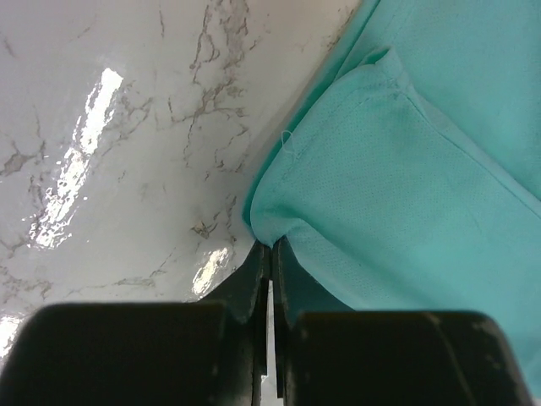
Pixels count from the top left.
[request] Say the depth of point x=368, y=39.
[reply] 13.8 cm
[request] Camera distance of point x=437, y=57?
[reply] 15.0 cm
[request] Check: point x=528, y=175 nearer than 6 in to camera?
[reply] no
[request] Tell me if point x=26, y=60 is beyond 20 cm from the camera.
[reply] no
